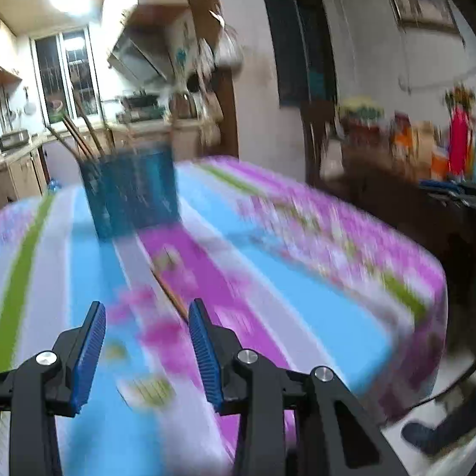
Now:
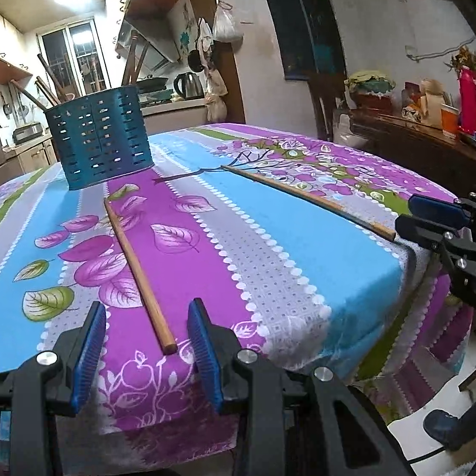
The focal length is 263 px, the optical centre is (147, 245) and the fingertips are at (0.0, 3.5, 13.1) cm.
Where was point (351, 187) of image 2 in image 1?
[360, 265]
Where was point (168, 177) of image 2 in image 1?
[203, 241]
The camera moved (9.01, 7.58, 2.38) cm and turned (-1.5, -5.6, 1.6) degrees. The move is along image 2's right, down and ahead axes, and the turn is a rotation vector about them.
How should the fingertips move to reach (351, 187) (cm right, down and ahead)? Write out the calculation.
In image 1: (360, 265)
Lens distortion: too large to triangulate
Estimated depth ≈ 20.6 cm
Right of the camera ≈ 21.2 cm
Down from the camera ≈ -6.1 cm
From the fingertips = (right, down, depth) - fingertips = (21.2, -6.1, 20.6) - (0.0, 3.5, 13.1) = (21.2, -9.6, 7.5) cm
Is that point where the fingertips would close? no
